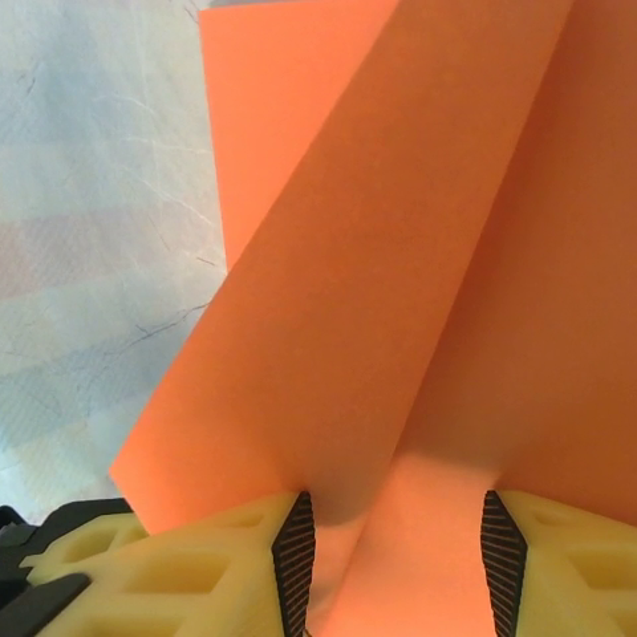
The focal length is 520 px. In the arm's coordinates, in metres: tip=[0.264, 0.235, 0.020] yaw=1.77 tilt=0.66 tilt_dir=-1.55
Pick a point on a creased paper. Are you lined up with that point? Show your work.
Creased paper: pixel (502, 266)
Where the gripper would land if lowered vertically: (415, 500)
Offset right in the image: about 0.014 m
Offset up in the image: about 0.046 m
Image right, in the arm's axes = (cos(yaw), sin(yaw)) = (cos(1.77), sin(1.77)) = (-0.198, 0.980)
Image up, in the arm's axes = (-sin(yaw), cos(yaw)) = (-0.980, -0.198)
Move = offset right * image right + offset up * image up = 0.014 * (-0.198, 0.980) + 0.046 * (-0.980, -0.198) = (-0.048, 0.005) m
New position = tip + move = (0.264, 0.235) + (-0.048, 0.005) = (0.216, 0.240) m
Length of the move = sqrt((-0.048)^2 + 0.005^2) = 0.048 m
Lined up (within 0.02 m)? 0.048 >= 0.02, so no
